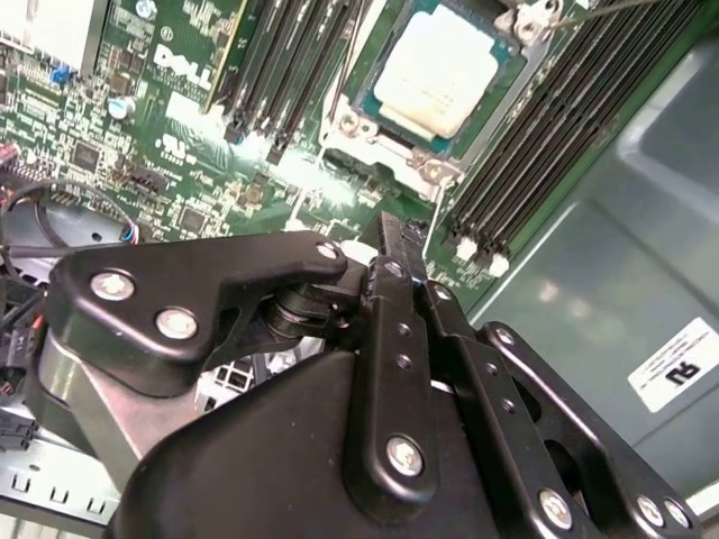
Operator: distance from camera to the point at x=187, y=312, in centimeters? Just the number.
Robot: 7
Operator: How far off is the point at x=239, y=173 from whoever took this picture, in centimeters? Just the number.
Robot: 22
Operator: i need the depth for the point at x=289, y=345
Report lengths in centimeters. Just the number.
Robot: 11
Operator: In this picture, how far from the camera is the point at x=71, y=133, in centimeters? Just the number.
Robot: 21
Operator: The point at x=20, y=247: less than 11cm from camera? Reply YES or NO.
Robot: NO
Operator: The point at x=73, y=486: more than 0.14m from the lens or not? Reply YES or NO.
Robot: YES
